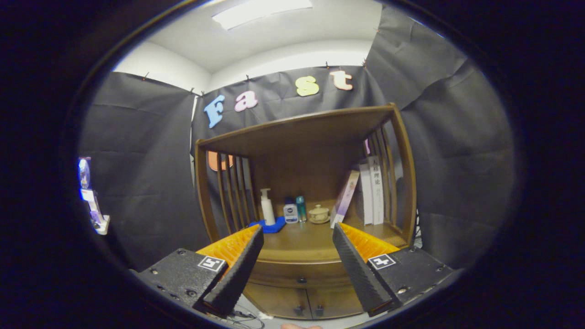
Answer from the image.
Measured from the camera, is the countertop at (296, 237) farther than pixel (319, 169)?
No.
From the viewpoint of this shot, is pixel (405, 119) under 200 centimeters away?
Yes.
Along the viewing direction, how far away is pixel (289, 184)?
66.0 centimeters.
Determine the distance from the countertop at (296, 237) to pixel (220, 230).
85.0 centimeters.
